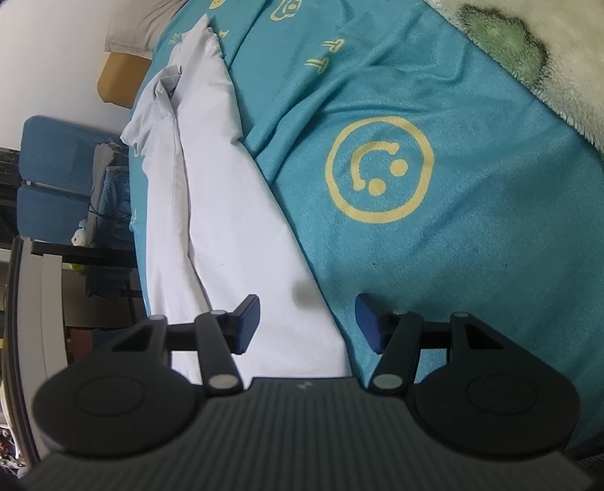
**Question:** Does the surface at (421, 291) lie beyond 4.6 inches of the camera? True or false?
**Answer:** true

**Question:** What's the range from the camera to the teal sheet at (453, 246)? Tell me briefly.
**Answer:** I'd estimate 5.5 inches.

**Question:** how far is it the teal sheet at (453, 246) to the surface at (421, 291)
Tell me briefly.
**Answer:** The distance is about 1.2 inches.

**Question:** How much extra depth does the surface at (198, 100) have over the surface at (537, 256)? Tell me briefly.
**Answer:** The surface at (198, 100) is 8.5 inches farther back.

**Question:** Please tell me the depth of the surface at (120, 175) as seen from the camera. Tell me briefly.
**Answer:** About 36.1 inches from the camera.

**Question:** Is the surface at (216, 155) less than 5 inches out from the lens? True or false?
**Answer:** false

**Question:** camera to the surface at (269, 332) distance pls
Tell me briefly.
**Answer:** I'd say 7.8 inches.

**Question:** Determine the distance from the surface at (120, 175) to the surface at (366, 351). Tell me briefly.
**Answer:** About 44.3 inches, straight-line.

